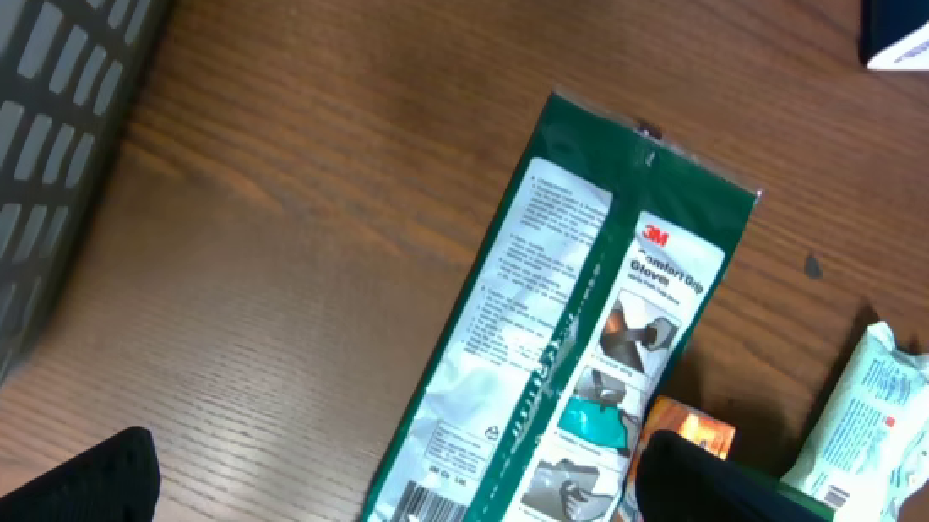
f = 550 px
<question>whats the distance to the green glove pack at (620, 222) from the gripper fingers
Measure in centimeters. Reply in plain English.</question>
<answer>From the end effector fingertips to the green glove pack at (620, 222) it is 25.9 centimeters.</answer>
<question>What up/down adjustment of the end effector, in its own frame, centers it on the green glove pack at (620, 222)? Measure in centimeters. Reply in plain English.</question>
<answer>For the arm to point straight at the green glove pack at (620, 222), its up/down shift in gripper coordinates is 4.3 centimeters down.</answer>
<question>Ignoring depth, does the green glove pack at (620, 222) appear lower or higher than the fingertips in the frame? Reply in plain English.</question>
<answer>In the frame, the green glove pack at (620, 222) appears higher than the fingertips.</answer>
